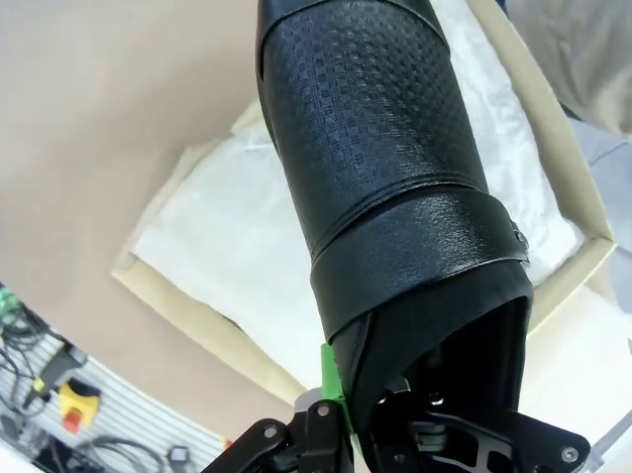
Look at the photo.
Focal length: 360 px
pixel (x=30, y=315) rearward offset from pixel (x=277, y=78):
0.369 meters
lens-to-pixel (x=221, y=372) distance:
0.446 meters
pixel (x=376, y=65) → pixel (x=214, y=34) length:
0.268 meters
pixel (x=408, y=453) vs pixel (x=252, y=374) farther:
pixel (x=252, y=374)
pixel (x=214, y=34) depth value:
0.300 meters
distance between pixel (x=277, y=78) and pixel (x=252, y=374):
0.369 meters
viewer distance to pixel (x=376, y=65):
0.101 meters
